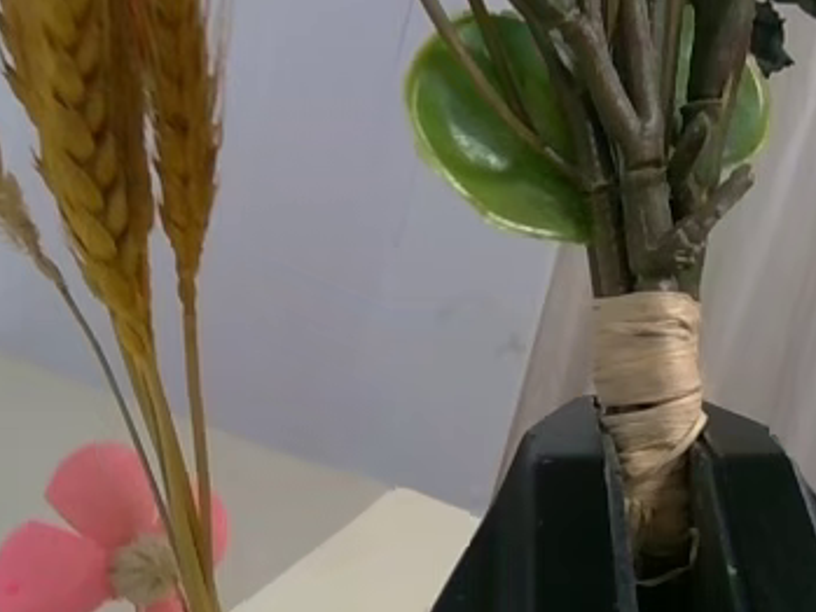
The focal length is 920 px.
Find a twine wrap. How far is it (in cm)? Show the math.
Position in the image: (646, 370)
Edges: (645, 292), (656, 554)
Span in the image = √((656 - 645)² + (554 - 292)²) = 262 px
Physical span ≈ 2.5 cm
Distance from the camera = focal length × physical span / span in the image = 920 × 2.5 / 262 = 8.8 cm
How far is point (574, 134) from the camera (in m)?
0.096
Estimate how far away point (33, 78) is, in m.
0.142
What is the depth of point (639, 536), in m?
0.086
